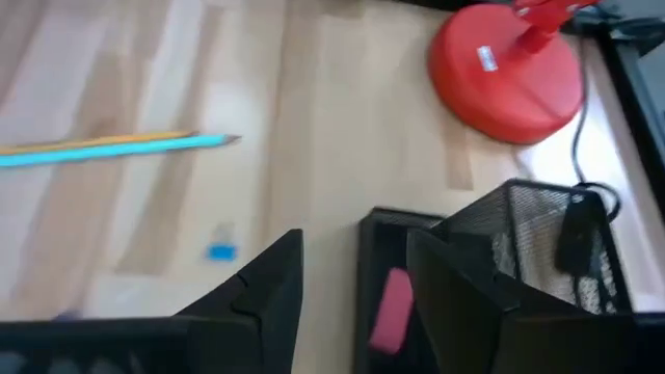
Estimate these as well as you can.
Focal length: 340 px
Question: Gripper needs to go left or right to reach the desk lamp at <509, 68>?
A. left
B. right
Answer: B

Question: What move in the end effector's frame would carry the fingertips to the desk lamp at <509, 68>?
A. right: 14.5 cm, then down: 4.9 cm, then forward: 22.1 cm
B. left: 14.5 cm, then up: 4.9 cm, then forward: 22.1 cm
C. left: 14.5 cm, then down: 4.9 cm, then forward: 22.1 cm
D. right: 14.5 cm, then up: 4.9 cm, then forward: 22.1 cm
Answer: D

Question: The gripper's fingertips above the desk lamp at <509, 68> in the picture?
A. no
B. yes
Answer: A

